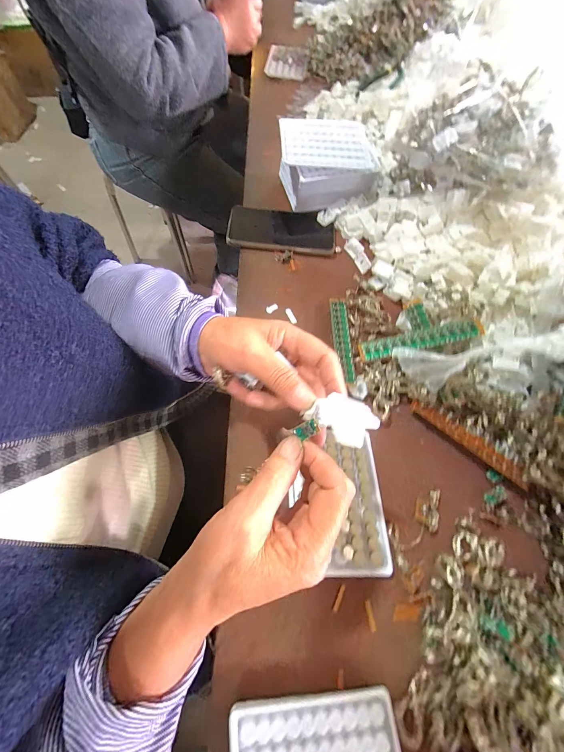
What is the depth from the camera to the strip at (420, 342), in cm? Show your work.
Opposite edges: (360, 353), (479, 328)
Actual span across the line of sight ≈ 14.2 cm
Apparent span = √((479 − 360)² + (353 − 328)²) = 122 px
Focal length ≈ 280 px
Distance from the camera = focal length × actual span / apparent span = 280 × 14.2 / 122 = 32.6 cm
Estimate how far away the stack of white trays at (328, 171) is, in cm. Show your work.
Opposite edges: (279, 165), (379, 164)
Actual span across the line of sight ≈ 16.1 cm
Apparent span = √((379 − 279)² + (165 − 164)²) = 100 px
Distance from the camera = focal length × actual span / apparent span = 280 × 16.1 / 100 = 45.1 cm
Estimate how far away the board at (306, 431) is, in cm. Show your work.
Opposite edges: (296, 437), (317, 422)
Actual span across the line of sight ≈ 1.8 cm
Apparent span = √((317 − 296)² + (437 − 422)²) = 26 px
Distance from the camera = focal length × actual span / apparent span = 280 × 1.8 / 26 = 19.4 cm
